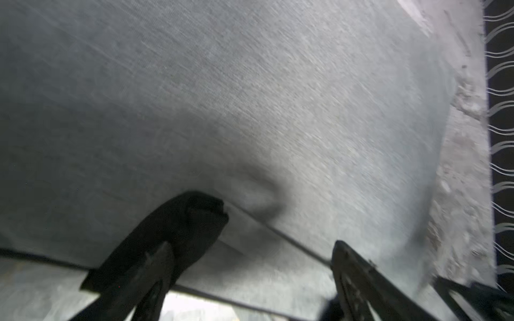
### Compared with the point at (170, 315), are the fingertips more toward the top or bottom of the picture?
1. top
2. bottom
1

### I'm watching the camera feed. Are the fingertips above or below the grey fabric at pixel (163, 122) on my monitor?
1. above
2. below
2

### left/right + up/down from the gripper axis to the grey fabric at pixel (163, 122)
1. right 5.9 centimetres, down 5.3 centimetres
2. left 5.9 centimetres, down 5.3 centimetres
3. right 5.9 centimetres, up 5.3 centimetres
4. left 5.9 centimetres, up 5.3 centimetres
4

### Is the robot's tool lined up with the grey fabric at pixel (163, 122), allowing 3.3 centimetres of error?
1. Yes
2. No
2

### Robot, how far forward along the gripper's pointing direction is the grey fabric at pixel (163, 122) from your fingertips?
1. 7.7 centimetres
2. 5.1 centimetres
2

